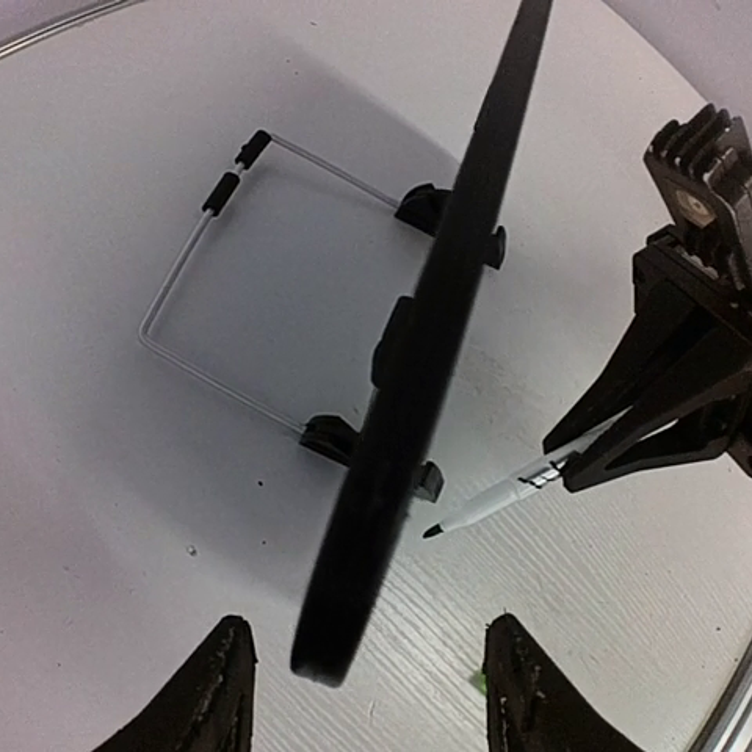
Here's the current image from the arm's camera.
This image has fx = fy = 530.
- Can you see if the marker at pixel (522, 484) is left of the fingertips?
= no
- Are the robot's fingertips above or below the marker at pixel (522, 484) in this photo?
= below
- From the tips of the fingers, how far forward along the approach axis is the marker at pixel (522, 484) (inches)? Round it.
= 3
